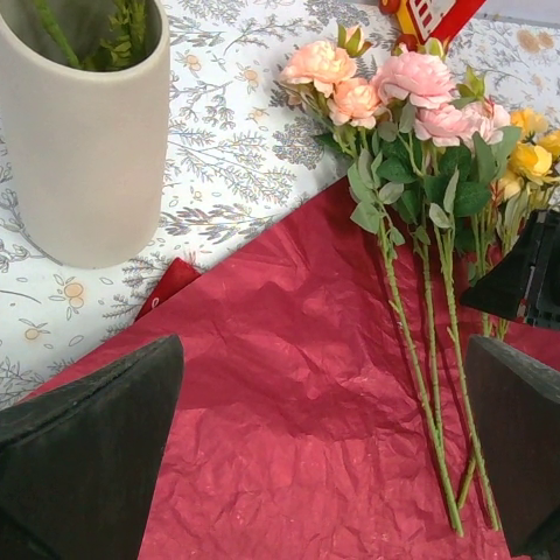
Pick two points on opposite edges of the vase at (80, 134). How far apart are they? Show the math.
Real span ≈ 8.2 cm
Edge pixels: (4, 134), (166, 134)
Span in pixels = 166 − 4 = 162 px
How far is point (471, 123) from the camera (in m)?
0.480
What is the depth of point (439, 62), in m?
0.453
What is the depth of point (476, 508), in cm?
46.0
